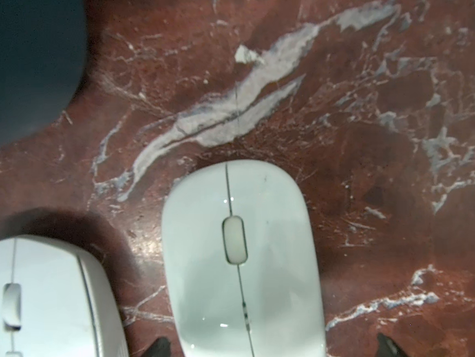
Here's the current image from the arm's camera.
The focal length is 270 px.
Input: From the fingertips, how far forward (along the gripper axis) is the slim white mouse at 243,284, in cm? Reply in plain English.
Output: Only counting the approach direction, the slim white mouse at 243,284 is forward of the fingertip plane by 1.4 cm.
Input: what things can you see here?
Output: two white mice, a dark rounded object, a reddish marbled surface
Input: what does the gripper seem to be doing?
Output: reaching for a computer mouse
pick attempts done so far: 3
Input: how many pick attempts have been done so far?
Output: 3 pick attempts
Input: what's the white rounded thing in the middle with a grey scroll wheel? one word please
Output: mouse
